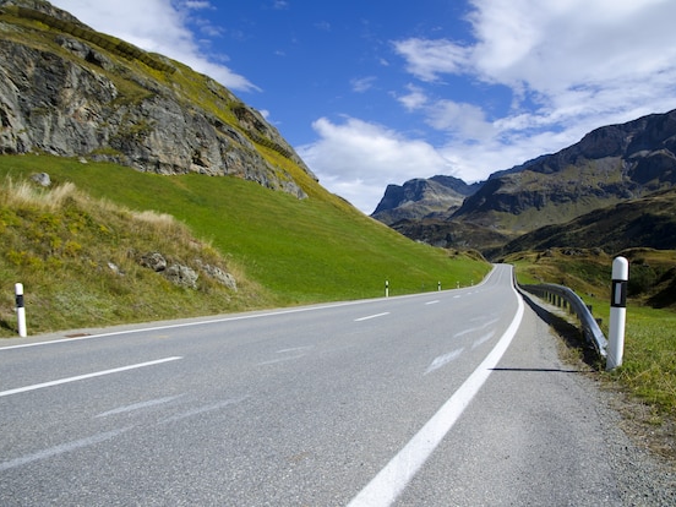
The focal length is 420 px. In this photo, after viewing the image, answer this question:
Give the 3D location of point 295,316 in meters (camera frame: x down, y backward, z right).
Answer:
(1.92, -12.91, -1.28)

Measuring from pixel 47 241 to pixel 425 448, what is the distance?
42.5ft

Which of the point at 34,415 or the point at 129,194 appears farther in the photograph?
the point at 129,194

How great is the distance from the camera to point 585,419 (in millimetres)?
3820

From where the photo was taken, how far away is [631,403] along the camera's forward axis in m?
4.21

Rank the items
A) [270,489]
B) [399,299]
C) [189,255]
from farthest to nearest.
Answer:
1. [399,299]
2. [189,255]
3. [270,489]

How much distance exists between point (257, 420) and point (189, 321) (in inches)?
335

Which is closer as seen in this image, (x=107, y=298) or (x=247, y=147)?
(x=107, y=298)

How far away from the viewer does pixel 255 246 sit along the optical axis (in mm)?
30770

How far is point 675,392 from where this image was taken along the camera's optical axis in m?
4.22

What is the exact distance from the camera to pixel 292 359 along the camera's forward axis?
6379 millimetres

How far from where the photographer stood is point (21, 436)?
3.37 m

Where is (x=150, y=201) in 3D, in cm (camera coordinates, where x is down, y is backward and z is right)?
(-410, -3362, -1477)

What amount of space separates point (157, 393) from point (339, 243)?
130ft

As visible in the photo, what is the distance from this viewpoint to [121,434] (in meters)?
3.42

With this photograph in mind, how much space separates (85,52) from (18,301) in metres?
47.6

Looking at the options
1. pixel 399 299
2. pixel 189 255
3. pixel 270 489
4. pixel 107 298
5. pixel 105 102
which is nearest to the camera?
pixel 270 489

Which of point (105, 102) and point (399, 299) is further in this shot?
point (105, 102)

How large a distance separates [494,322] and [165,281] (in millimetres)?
10582

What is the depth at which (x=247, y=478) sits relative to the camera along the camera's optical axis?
2.72 meters

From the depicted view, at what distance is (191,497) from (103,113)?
44.6 metres

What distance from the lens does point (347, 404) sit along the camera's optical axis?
4.21 m

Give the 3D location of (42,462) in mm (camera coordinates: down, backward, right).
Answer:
(1412, -2907, -1999)
